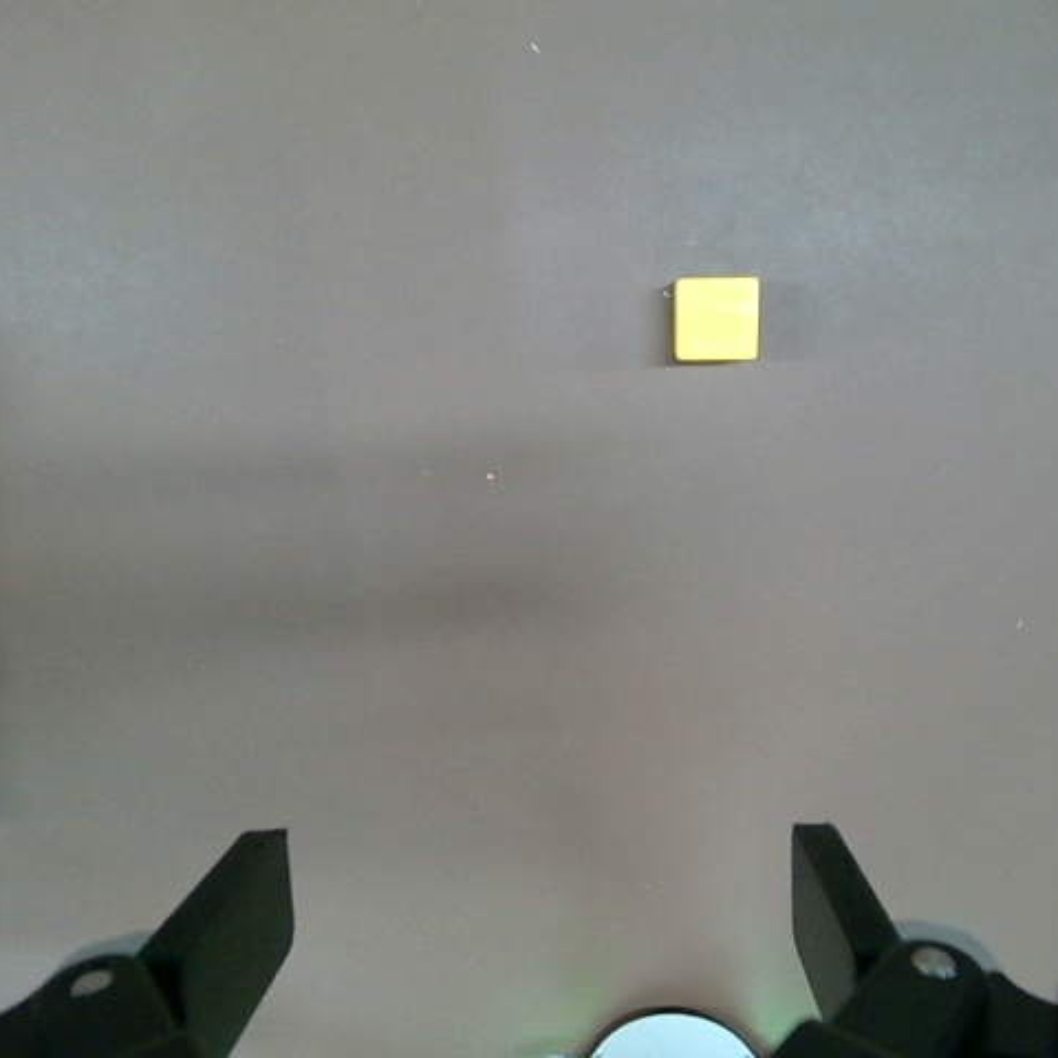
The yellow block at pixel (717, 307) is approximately 5.0 centimeters in width.
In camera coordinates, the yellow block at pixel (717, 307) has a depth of 52.7 centimeters.
